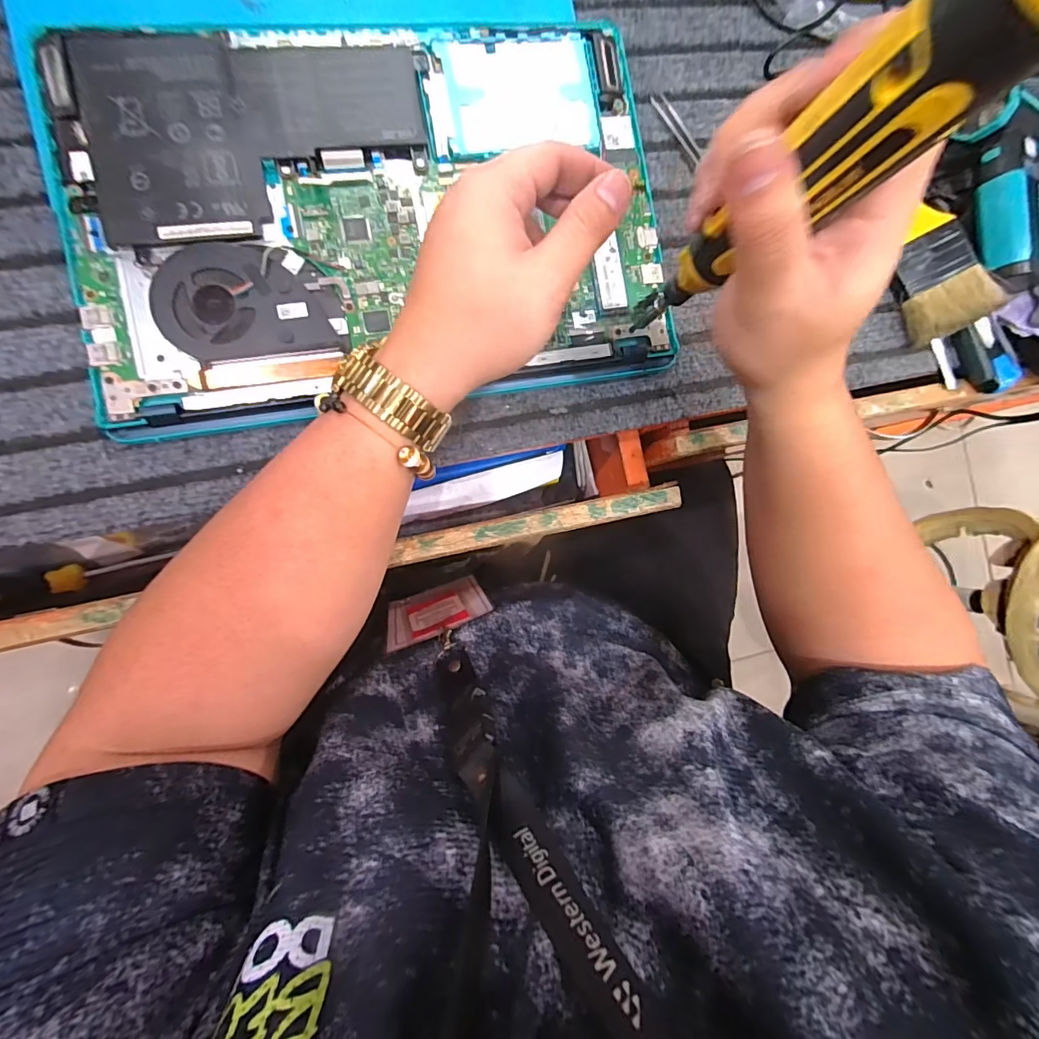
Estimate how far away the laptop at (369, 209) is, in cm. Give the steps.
Edges: (63, 233), (659, 237)
Real size ~ 37.5 cm
Apparent size = sqrt((659 - 63)**2 + (237 - 233)**2) = 596 px
Focal length ~ 470 px
Depth = focal length * real size / apparent size = 470 * 37.5 / 596 = 29.6 cm
